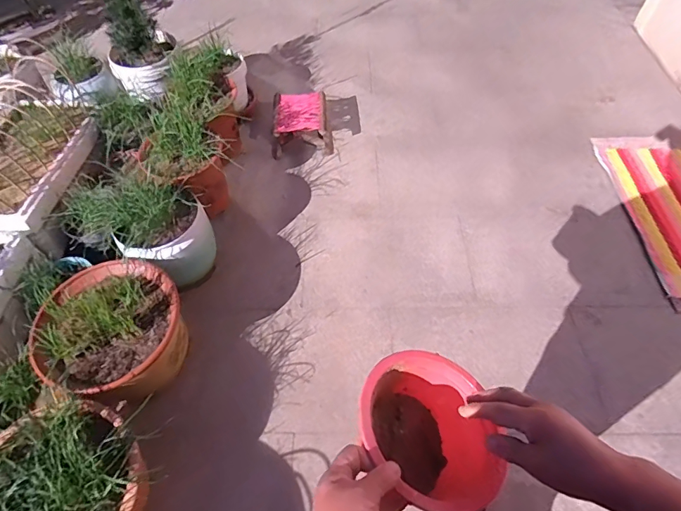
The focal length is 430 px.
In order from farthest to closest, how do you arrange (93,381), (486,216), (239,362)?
(486,216)
(239,362)
(93,381)

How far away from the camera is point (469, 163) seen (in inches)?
78.04

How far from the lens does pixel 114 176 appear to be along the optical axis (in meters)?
1.314

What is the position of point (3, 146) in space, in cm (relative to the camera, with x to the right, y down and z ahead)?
(-123.0, -39.7, 151.4)

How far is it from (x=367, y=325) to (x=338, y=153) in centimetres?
87.1

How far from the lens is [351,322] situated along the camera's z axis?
1.474m

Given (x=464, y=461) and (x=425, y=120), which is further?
(x=425, y=120)

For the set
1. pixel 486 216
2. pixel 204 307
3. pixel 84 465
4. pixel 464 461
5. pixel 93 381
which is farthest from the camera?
pixel 486 216

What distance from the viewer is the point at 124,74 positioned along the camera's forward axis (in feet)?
5.724

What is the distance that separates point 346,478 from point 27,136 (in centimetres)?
177.0

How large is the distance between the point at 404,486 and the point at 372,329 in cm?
102.7

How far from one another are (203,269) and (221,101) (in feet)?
2.452

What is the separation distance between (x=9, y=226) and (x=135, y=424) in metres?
0.790

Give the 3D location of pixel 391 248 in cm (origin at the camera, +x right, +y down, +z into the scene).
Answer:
(19.6, -2.9, 166.6)

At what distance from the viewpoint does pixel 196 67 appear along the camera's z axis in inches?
65.18

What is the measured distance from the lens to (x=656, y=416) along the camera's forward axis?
4.316ft

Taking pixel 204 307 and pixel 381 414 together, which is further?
pixel 204 307

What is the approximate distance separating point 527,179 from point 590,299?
565 millimetres

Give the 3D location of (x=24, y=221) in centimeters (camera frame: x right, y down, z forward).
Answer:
(-106.4, -11.5, 140.1)

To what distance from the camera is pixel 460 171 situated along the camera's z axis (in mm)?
1933

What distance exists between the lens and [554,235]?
174.2 cm

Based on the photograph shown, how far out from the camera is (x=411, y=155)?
1.991 meters

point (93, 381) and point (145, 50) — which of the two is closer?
point (93, 381)
